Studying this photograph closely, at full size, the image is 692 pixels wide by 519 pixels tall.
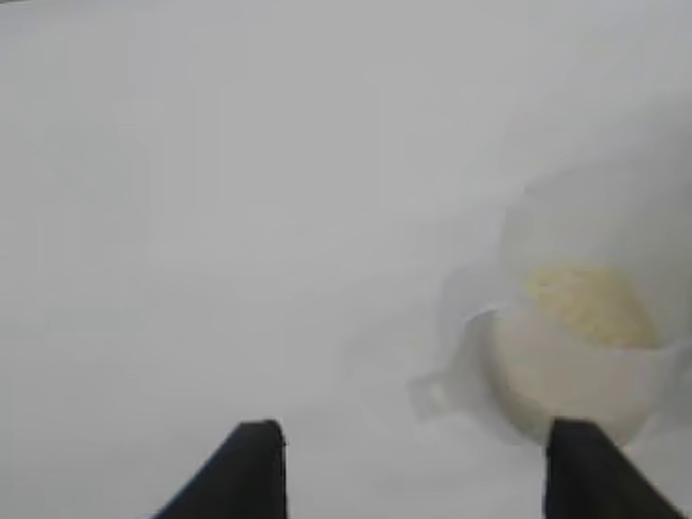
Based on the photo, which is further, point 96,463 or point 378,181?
point 378,181

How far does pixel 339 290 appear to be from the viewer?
1.153ft

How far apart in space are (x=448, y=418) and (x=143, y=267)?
0.124m

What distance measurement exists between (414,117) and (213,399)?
0.150m

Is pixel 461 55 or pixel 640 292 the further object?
pixel 461 55

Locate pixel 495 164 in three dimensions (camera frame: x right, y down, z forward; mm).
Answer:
(60, -38, 388)

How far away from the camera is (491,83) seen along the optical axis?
417mm

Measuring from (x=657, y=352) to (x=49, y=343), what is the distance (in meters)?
0.202

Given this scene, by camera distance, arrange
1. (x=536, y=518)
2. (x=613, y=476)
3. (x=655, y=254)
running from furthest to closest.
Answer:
(x=655, y=254) → (x=536, y=518) → (x=613, y=476)

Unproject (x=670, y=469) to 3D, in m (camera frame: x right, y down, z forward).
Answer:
(0.105, 0.068, 0.307)

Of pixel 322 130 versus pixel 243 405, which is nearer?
pixel 243 405

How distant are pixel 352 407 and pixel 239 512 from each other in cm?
22.8

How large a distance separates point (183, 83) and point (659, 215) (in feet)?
0.669

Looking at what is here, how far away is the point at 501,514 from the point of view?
0.300 m

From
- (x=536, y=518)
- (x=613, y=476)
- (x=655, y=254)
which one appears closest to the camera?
(x=613, y=476)

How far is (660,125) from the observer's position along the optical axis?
40.1 cm

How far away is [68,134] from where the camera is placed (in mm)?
400

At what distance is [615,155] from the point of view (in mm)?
391

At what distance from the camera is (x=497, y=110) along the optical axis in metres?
0.407

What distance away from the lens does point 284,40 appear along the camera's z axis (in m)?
0.435

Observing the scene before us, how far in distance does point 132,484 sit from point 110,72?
191 mm

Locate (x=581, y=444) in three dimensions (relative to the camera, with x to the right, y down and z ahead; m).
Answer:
(0.027, 0.021, 0.110)

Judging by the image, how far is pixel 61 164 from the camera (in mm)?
391
